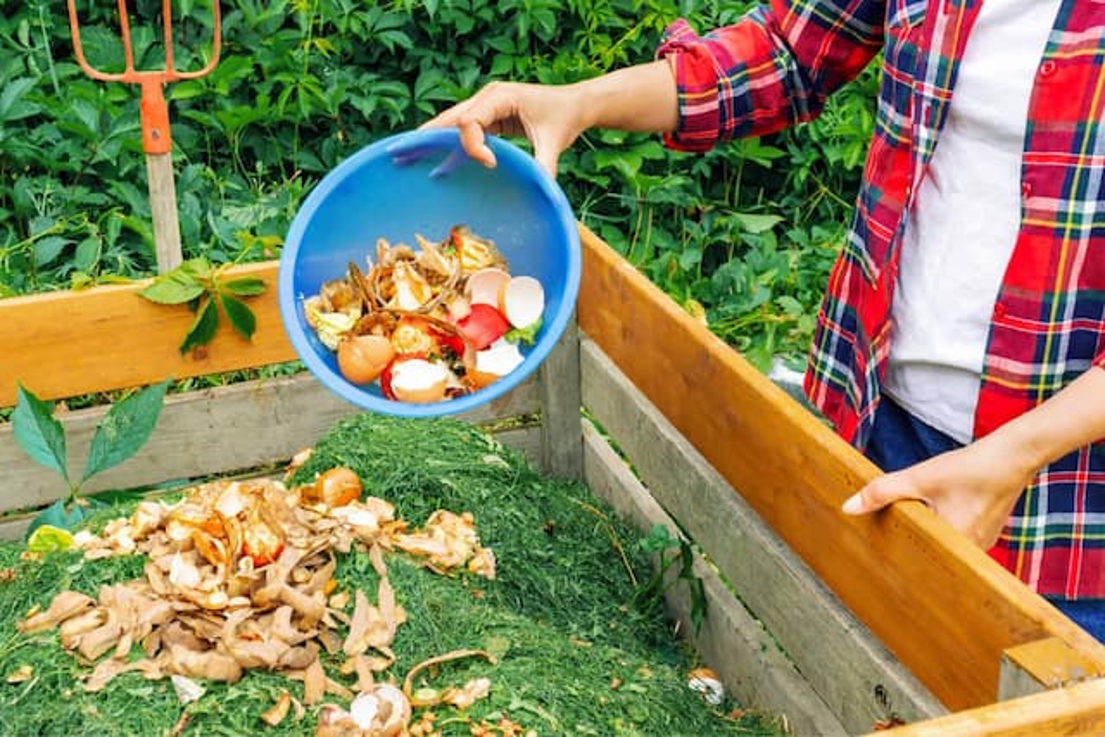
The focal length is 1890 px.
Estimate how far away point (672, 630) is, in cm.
181.8
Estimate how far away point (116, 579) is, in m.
1.639
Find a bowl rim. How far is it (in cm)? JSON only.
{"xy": [444, 145], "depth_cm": 164.5}
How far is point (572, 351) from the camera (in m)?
1.998
